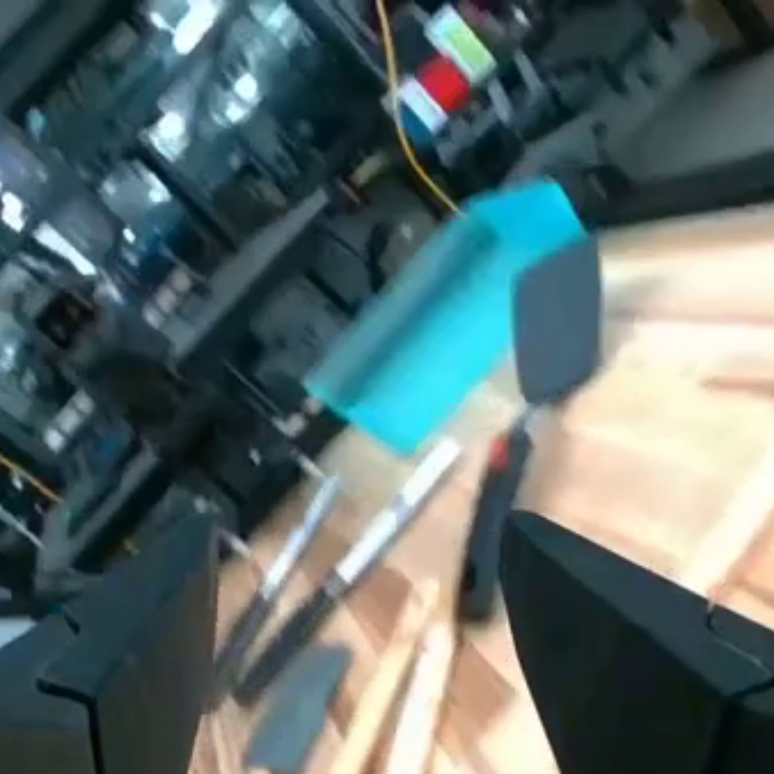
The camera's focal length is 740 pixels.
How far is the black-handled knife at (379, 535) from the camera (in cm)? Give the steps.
Real span ≈ 24.0 cm
Edges: (239, 702), (456, 444)
Apparent span = √((456 - 239)² + (702 - 444)²) = 337 px
Distance from the camera = focal length · real span / apparent span = 740 · 24.0 / 337 = 52.7 cm
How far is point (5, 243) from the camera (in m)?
3.567
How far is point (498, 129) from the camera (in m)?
3.576
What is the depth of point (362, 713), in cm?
39.9
